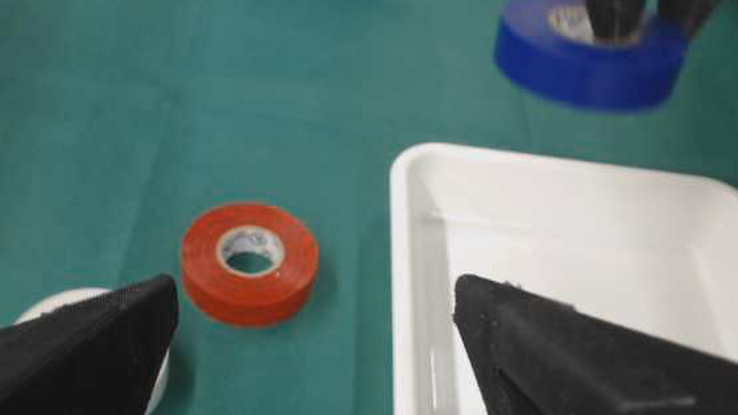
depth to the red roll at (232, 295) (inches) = 17
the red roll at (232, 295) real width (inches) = 3
